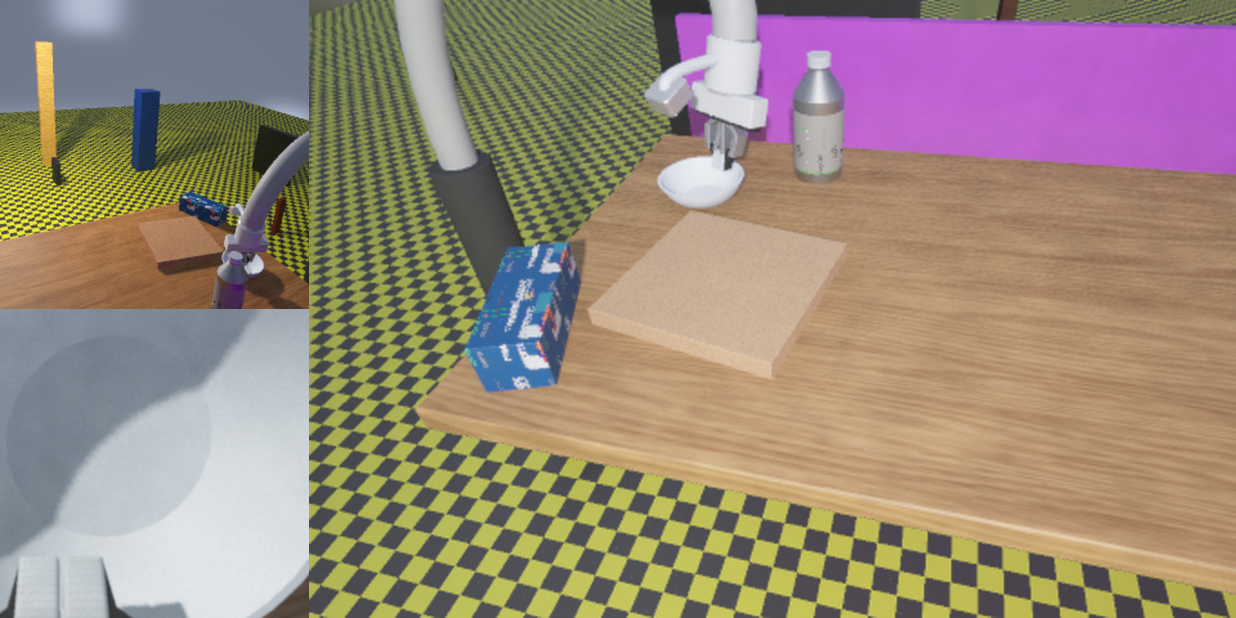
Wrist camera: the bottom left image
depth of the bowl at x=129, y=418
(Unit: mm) 152 mm
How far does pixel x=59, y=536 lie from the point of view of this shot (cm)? 15.7 cm
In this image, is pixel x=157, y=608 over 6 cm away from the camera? yep
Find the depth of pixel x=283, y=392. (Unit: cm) 14.4 cm
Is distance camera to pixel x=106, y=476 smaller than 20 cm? yep
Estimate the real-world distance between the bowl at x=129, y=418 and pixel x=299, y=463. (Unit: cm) 4.7 cm
